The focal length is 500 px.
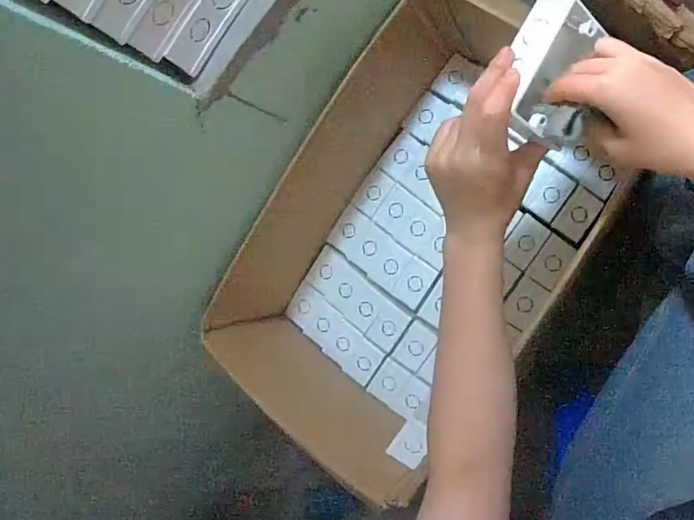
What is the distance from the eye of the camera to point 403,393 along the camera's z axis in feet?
2.187

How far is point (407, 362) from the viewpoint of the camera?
2.173ft

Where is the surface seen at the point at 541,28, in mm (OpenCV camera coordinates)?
(136, -171, 317)

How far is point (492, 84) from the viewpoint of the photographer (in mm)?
324

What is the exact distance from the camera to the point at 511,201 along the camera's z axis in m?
0.377

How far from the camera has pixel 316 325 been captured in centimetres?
71.5

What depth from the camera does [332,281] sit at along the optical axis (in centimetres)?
70.8

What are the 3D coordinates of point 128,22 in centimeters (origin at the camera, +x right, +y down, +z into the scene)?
(-17.5, -16.6, 31.9)

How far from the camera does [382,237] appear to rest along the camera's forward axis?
677 millimetres

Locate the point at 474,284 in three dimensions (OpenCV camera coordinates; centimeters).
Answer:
(10.3, 2.0, 39.7)

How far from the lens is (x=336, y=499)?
508 millimetres

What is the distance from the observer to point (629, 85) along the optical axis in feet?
0.858
